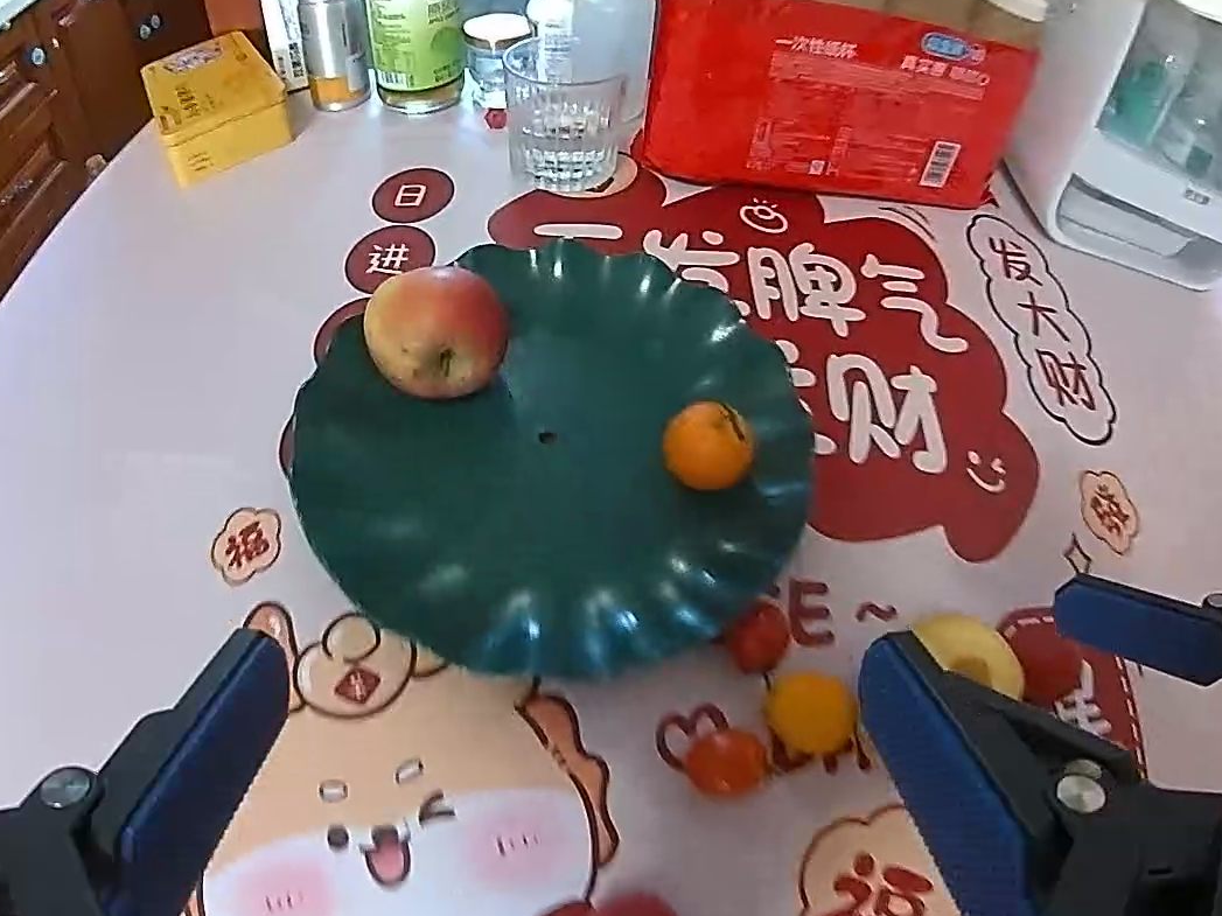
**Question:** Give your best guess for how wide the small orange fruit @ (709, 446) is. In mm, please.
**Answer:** about 40 mm

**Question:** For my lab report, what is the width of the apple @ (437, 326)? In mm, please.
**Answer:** about 67 mm

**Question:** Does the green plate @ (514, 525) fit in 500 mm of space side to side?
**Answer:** yes

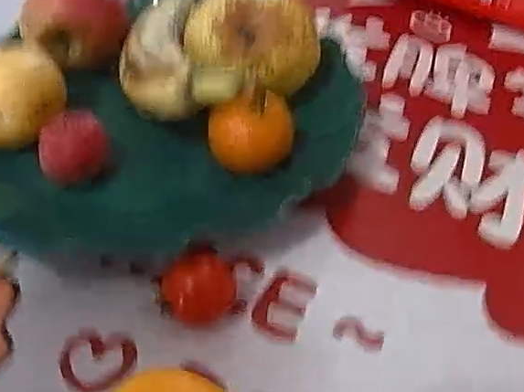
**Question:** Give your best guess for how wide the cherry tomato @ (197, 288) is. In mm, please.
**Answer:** about 30 mm

